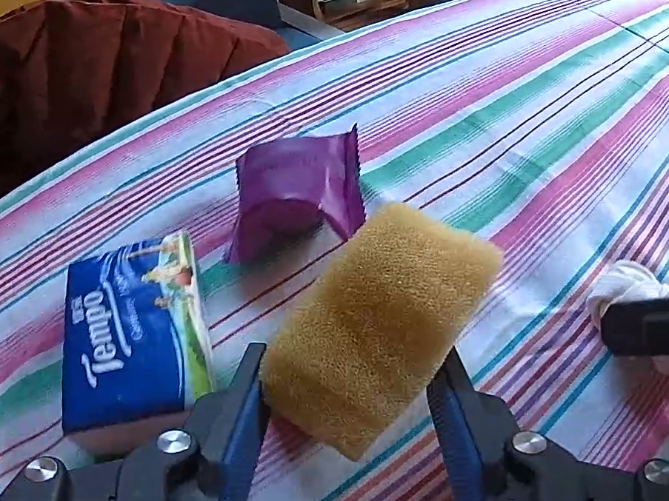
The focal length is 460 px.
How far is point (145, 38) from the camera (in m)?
0.34
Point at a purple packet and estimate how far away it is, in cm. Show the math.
Position in the image: (292, 183)
Edge pixels: (239, 204), (358, 183)
Apparent size = √((358 − 239)² + (204 − 183)²) = 121 px
Real size ≈ 4.7 cm
Depth = focal length × real size ÷ apparent size = 460 × 4.7 ÷ 121 = 17.9 cm
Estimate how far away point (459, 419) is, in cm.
8.9
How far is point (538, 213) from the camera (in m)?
0.19
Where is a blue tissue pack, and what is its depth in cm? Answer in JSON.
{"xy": [135, 333], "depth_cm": 13.3}
